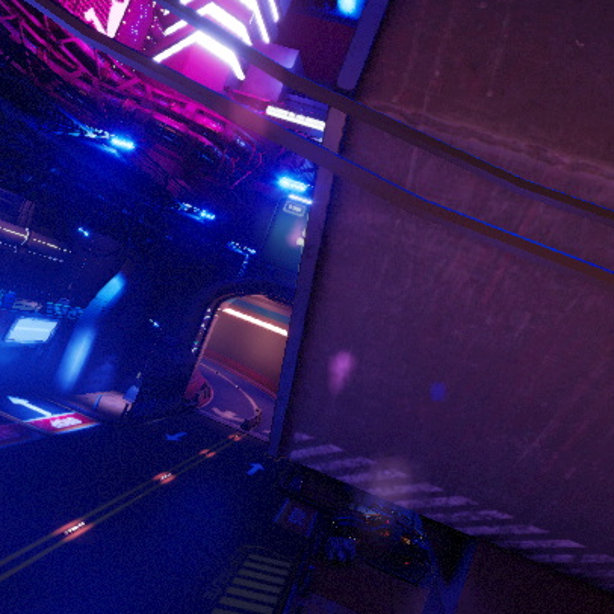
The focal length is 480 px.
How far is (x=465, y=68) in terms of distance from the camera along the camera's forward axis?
3.43 meters

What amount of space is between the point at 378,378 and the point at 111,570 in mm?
14954

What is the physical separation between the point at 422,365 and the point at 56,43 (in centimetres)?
3011

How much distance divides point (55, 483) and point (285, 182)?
52.1ft

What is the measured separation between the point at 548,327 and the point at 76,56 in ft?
108

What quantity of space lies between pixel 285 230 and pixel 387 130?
35512mm

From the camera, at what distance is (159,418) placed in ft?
114

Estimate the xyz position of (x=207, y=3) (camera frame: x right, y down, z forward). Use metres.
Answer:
(-7.96, -24.52, 38.45)

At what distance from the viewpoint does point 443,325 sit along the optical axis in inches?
175

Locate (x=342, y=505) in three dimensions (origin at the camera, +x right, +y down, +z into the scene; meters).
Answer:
(2.21, 12.09, 29.89)

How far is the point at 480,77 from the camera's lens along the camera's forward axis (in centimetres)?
341

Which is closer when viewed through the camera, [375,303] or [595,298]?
[595,298]

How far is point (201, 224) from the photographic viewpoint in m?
25.1

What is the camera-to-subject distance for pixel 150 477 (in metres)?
24.2

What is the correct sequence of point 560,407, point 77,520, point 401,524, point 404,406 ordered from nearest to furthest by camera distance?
1. point 560,407
2. point 404,406
3. point 77,520
4. point 401,524

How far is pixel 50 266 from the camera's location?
37.0 metres

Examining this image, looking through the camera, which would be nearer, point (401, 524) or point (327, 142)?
point (327, 142)

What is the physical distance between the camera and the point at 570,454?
191 inches

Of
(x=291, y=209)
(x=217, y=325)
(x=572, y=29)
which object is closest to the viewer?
(x=572, y=29)

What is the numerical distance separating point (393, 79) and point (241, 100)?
42.1m

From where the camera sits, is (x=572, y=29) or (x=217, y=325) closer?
(x=572, y=29)

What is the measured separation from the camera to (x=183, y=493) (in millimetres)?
23707

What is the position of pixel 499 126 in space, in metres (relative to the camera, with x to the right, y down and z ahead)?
(1.37, -1.28, 3.35)
